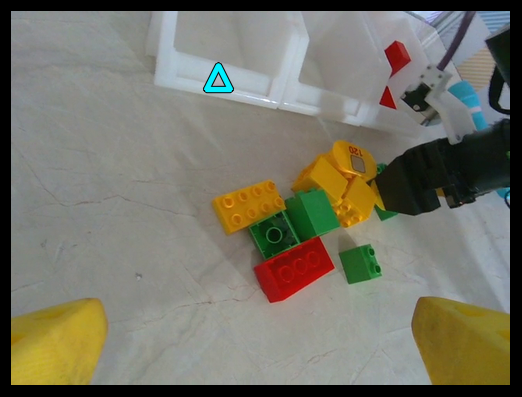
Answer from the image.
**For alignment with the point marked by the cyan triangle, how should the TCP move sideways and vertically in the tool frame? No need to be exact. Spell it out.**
Left three centimetres, then up five centimetres

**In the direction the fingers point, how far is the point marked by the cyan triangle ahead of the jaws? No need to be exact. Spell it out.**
Twenty-two centimetres

